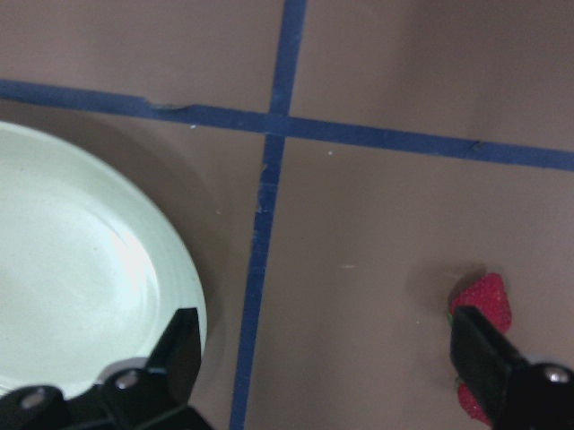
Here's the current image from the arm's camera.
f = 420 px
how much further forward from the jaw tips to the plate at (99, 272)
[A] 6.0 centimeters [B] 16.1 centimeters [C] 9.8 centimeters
[A]

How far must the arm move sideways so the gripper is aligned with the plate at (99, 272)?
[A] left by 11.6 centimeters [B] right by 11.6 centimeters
[A]

